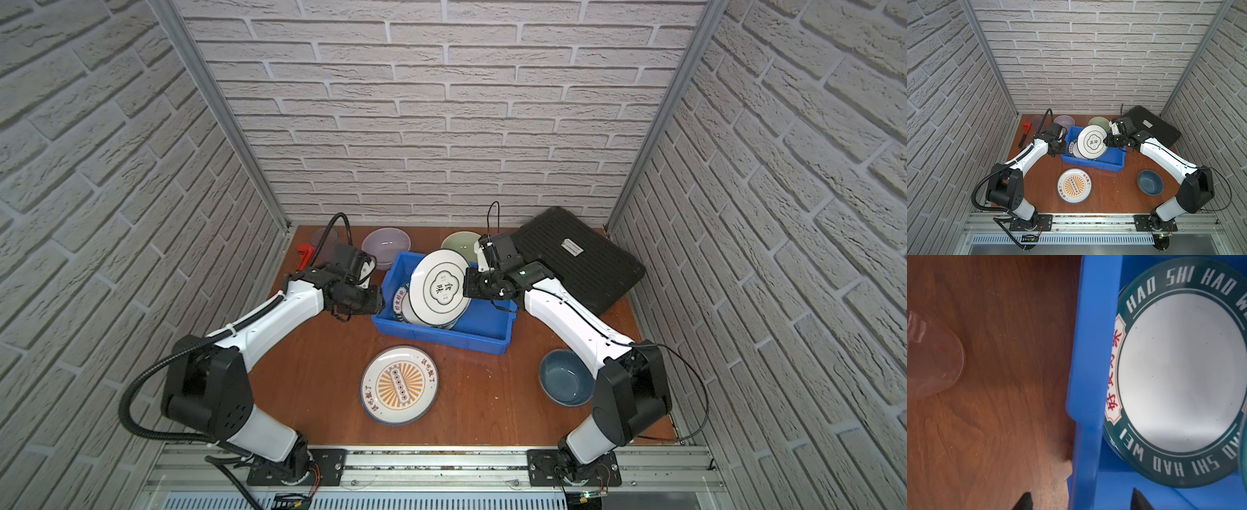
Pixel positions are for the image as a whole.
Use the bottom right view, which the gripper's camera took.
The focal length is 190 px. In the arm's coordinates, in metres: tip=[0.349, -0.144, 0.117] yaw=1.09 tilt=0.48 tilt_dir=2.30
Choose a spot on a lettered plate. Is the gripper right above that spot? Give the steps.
Lettered plate: at (1180, 368)
Where the gripper would land: (1079, 494)
Error right in the picture ≈ 0.116 m
Error up in the picture ≈ 0.071 m
Picture right, in the arm's axes = (cos(yaw), sin(yaw)) = (cos(1.09), sin(1.09)) = (0.462, 0.887)
Picture up, in the arm's axes = (-sin(yaw), cos(yaw)) = (-0.887, 0.462)
Move = error right · picture right + error up · picture up = 0.116 · (0.462, 0.887) + 0.071 · (-0.887, 0.462) = (-0.009, 0.136) m
Goal = tip + move = (0.349, -0.144) + (-0.009, 0.136) = (0.340, -0.008) m
Length of the move = √((-0.009)² + 0.136²) = 0.136 m
Lined up (within 0.02 m)? 0.136 ≥ 0.02, so no
